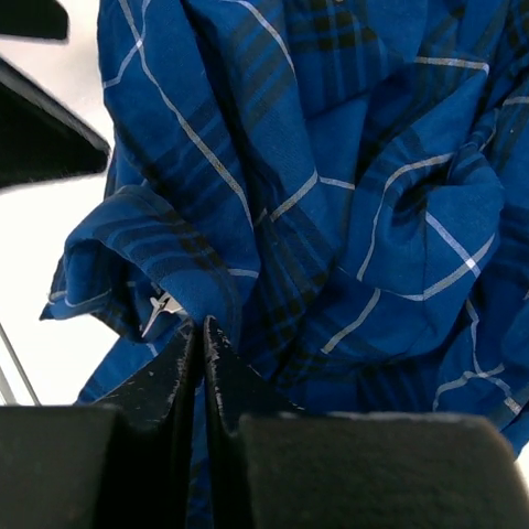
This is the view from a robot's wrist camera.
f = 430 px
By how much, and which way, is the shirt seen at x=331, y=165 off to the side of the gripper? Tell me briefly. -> Looks like 6.6 cm right.
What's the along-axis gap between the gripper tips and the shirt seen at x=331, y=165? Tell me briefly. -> 10.2 cm or so.
